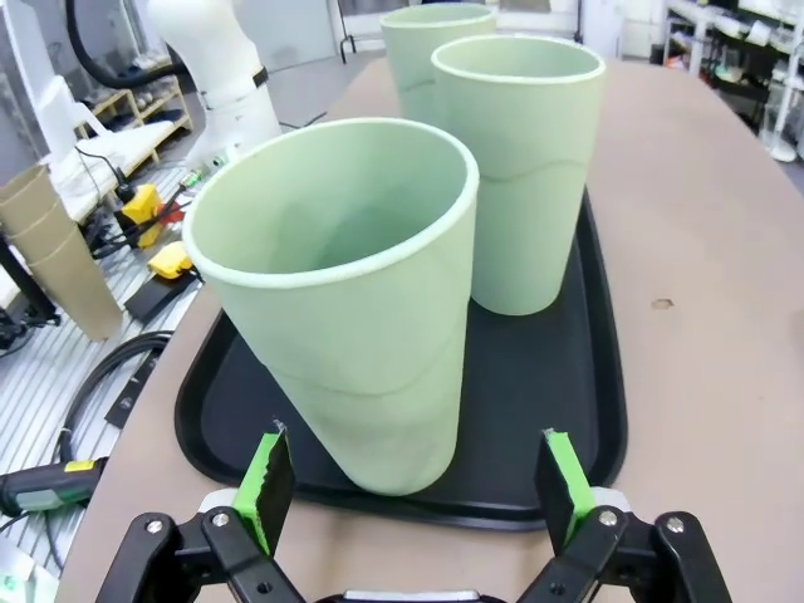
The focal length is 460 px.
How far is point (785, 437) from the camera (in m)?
0.201
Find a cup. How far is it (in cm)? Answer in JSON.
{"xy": [415, 30], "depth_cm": 26.1}
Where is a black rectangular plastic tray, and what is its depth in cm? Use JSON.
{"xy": [540, 371], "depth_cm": 26.0}
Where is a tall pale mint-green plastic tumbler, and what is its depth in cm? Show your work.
Pixel: (331, 239)
Endpoints: (314, 432), (337, 121)
Span in pixels = √((337 − 314)² + (432 − 121)²) = 312 px
Physical span ≈ 11.5 cm
Depth = focal length × physical span / span in pixels = 460 × 11.5 / 312 = 17.0 cm
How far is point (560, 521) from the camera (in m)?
0.115
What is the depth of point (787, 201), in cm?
34.8
